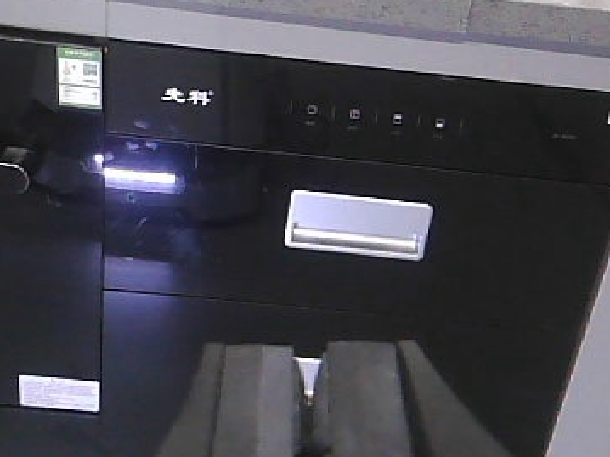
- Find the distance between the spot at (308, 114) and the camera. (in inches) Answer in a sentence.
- The spot at (308, 114) appears at a camera distance of 35.8 inches.
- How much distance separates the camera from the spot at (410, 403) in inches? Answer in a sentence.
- The distance from the camera to the spot at (410, 403) is 3.8 inches.
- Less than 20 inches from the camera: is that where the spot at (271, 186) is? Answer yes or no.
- No.
